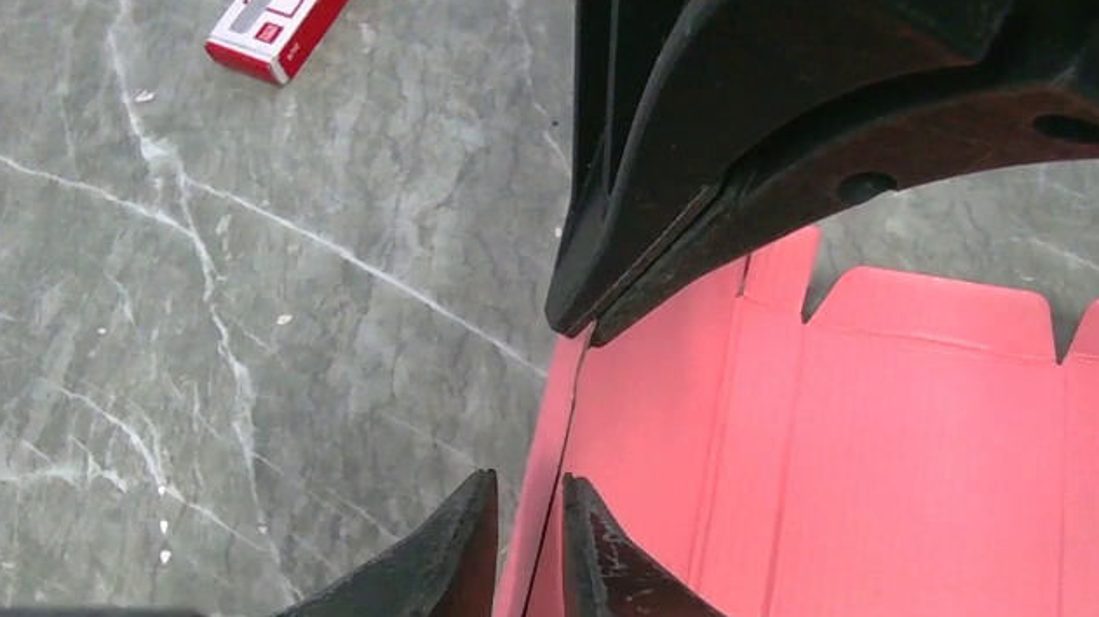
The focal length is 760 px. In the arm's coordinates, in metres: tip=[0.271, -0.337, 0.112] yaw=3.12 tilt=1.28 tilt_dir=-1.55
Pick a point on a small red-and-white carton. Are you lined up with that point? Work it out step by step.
Small red-and-white carton: at (277, 20)
Where the gripper would land, going straight down: (584, 570)
Offset right in the image ≈ -0.128 m
Offset up in the image ≈ 0.227 m
Image right, in the arm's axes = (cos(yaw), sin(yaw)) = (cos(3.12), sin(3.12)) = (-1.000, 0.022)
Image up, in the arm's axes = (-sin(yaw), cos(yaw)) = (-0.022, -1.000)
Move = offset right · image right + offset up · image up = -0.128 · (-1.000, 0.022) + 0.227 · (-0.022, -1.000) = (0.123, -0.230) m
New position = tip + move = (0.271, -0.337) + (0.123, -0.230) = (0.394, -0.567) m
Length of the move = √(0.123² + (-0.230)²) = 0.261 m
Lined up (within 0.02 m)? 0.261 ≥ 0.02, so no
